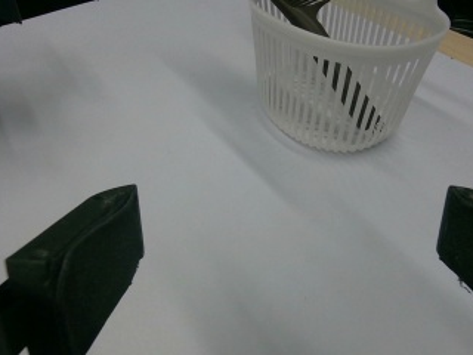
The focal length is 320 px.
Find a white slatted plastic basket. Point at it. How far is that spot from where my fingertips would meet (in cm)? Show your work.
Where the fingertips would meet: at (287, 195), depth ≈ 11.2 cm
White slatted plastic basket: at (386, 33), depth ≈ 24.5 cm
Forward = object depth - fingertip depth = 24.5 - 11.2 = 13.3 cm
Right of the fingertips ≈ 8.6 cm
Down from the fingertips ≈ -11.7 cm
Straight-line distance = √(forward² + right² + down²) = √(13.3² + 8.6² + (-11.7)²) = 19.7 cm
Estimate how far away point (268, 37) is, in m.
0.214
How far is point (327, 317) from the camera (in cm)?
17.7
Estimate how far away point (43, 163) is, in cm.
26.0
